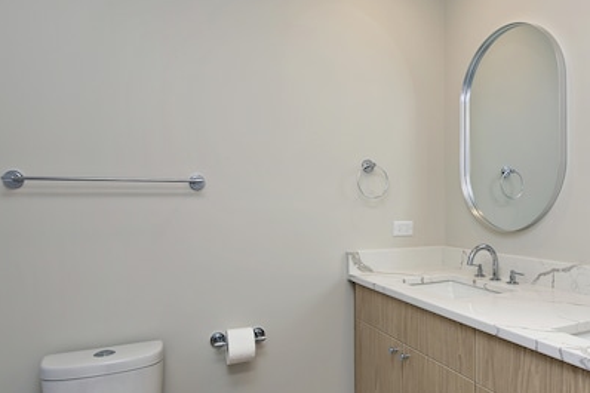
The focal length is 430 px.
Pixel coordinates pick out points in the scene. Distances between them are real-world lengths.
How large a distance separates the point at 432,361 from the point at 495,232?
0.75m

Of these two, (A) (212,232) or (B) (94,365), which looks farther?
(A) (212,232)

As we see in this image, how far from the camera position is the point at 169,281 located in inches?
73.5

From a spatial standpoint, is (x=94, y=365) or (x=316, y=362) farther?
(x=316, y=362)

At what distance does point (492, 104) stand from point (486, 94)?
68 millimetres

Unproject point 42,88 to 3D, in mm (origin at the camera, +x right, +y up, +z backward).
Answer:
(-911, 397, -1774)

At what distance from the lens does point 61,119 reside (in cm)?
179

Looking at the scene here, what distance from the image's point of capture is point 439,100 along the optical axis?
2.28 meters

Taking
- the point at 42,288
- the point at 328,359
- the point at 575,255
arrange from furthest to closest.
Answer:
the point at 328,359
the point at 42,288
the point at 575,255

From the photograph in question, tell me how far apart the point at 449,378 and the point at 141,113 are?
5.07 ft

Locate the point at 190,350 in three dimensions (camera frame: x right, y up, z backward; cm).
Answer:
(-42, -65, -188)

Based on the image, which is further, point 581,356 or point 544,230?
point 544,230

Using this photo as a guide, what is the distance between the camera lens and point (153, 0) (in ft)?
6.19

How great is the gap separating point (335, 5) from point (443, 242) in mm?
1340

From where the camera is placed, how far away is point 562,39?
1553 mm

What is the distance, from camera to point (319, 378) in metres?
2.04

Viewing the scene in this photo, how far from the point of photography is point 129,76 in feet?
6.08

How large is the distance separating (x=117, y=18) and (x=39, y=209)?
0.79 meters

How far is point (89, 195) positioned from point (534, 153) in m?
1.80

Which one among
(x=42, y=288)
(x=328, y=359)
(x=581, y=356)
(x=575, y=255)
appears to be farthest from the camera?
(x=328, y=359)

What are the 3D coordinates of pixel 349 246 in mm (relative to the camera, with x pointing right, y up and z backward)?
(277, -250, -2094)

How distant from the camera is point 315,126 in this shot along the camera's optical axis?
2.05 metres

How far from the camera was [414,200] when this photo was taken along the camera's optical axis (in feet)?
7.25
